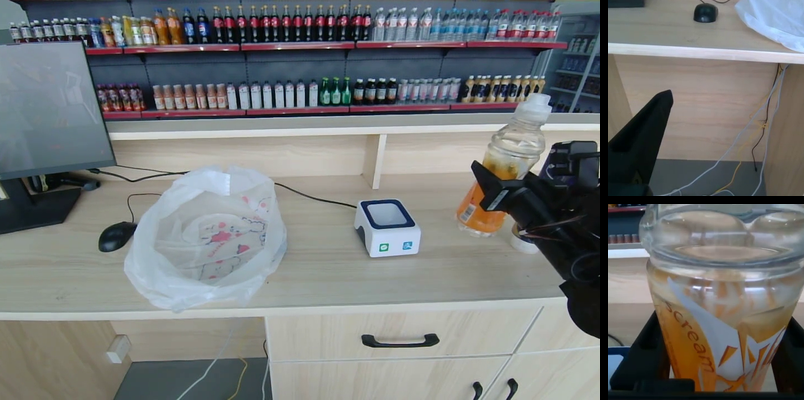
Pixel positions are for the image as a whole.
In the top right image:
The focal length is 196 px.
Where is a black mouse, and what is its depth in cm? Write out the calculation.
Pixel: (705, 13)
Endpoints: (694, 12), (717, 12)
Apparent size = 717 − 694 = 23 px
Actual size ≈ 5.3 cm
Distance from the camera = focal length × actual size / apparent size = 196 × 5.3 / 23 = 45.2 cm
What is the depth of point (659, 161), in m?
1.199
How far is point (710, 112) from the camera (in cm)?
99.0
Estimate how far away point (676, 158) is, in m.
1.215
